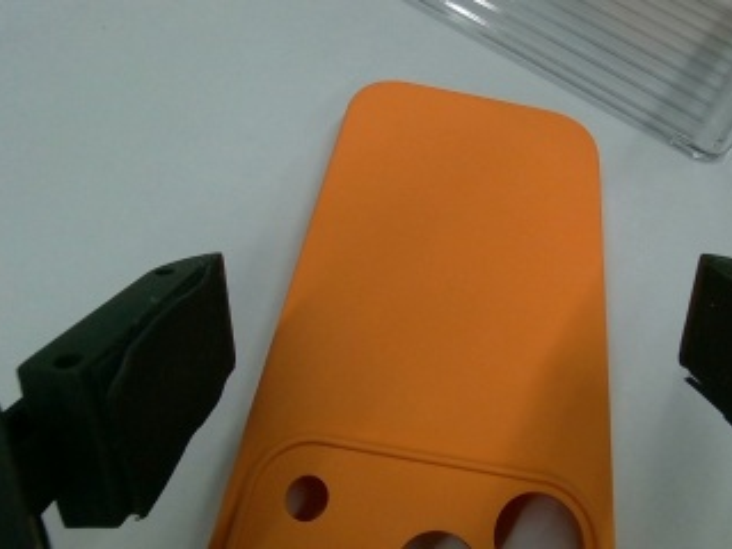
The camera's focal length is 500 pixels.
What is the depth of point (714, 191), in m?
0.160
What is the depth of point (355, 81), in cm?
16.5
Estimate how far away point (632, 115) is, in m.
0.172
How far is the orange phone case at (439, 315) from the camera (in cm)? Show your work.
Real size ≈ 7.5 cm
Endpoints: (282, 315), (605, 315)
Size in the image = 605 - 282 = 323 px
Depth = focal length · real size / size in the image = 500 · 7.5 / 323 = 11.6 cm
